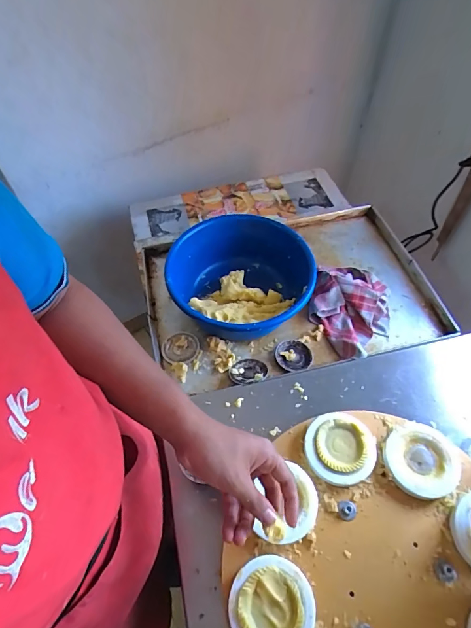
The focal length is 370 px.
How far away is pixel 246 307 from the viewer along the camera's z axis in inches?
30.53

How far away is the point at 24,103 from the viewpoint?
0.800 m

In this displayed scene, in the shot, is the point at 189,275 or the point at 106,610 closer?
the point at 106,610

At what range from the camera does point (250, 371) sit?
72.5cm

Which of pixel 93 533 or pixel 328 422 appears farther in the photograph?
pixel 328 422

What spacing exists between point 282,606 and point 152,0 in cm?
101.1

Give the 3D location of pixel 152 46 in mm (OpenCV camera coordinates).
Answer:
(-191, -613, 848)

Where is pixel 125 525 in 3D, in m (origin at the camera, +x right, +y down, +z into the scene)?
(-0.118, 0.227, 0.398)

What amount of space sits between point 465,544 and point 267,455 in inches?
11.67

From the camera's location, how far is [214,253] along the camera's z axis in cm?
83.7

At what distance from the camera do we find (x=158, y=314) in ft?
2.654

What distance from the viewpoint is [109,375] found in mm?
401

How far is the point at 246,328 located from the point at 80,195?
0.729m

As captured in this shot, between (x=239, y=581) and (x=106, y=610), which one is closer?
(x=106, y=610)

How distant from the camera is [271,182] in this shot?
1069mm

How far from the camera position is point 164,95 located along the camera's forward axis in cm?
103.1

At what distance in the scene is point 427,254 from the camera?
3.978 feet

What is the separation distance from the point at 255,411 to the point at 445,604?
339 millimetres

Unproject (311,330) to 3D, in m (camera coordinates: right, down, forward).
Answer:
(0.162, 0.034, 0.789)

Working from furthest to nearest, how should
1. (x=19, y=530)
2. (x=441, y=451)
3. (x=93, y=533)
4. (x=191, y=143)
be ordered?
(x=191, y=143) → (x=441, y=451) → (x=93, y=533) → (x=19, y=530)

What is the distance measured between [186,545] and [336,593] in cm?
20.7

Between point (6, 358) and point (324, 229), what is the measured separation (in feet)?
2.784

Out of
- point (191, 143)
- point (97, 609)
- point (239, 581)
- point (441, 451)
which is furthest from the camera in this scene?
point (191, 143)
